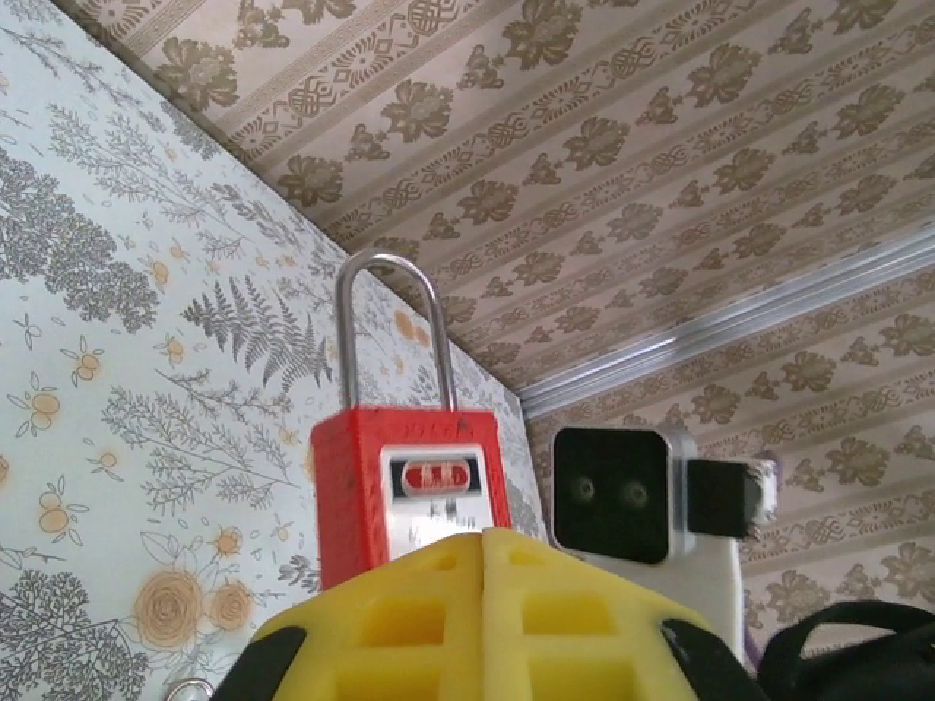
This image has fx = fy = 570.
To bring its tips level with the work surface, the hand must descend 10.3in.
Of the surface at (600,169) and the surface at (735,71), the surface at (600,169) is lower.
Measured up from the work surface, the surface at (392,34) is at 7.1in.
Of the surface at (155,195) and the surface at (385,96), the surface at (155,195) is lower.
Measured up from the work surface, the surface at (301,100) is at 3.0in.
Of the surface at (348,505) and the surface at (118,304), the surface at (348,505) is higher.
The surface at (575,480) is 10.0in above the work surface.
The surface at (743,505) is 11.8in above the work surface.
